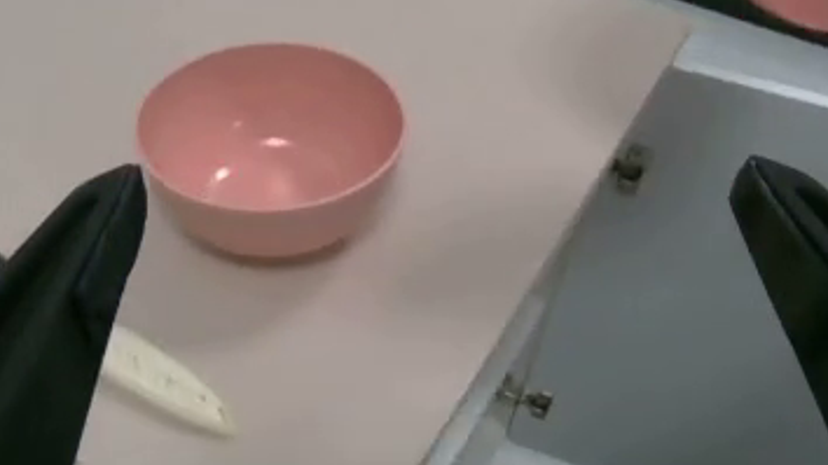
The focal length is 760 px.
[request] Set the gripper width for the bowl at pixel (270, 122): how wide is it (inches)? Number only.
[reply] 5.5
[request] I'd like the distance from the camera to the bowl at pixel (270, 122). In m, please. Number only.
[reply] 0.477
